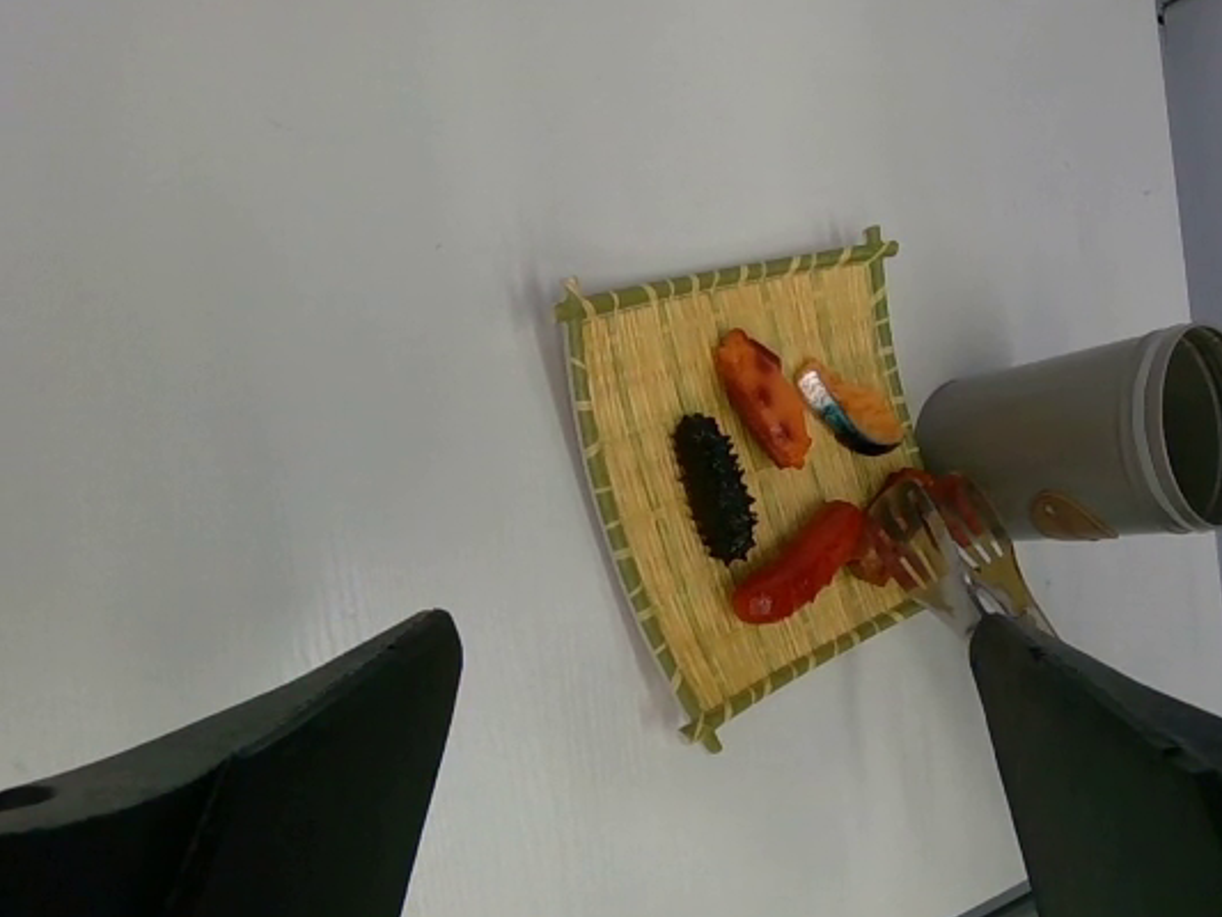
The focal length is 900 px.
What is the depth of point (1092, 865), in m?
0.10
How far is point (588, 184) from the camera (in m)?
0.42
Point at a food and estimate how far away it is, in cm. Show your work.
Location: (766, 402)
Edge pixels: (729, 332), (800, 466)
Span in pixels = sqrt((800 - 729)^2 + (466 - 332)^2) = 152 px
Physical span ≈ 7.6 cm
Depth = focal length * physical span / span in pixels = 900 * 7.6 / 152 = 45.0 cm
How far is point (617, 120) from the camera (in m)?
0.43
